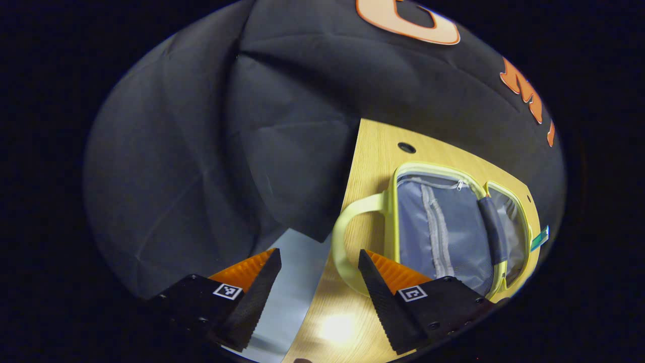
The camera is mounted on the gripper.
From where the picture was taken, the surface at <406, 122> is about 42.0 cm away.
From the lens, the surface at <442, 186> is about 25.4 cm away.
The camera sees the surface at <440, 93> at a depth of 28.5 cm.
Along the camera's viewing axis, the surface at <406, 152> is 34.7 cm out.
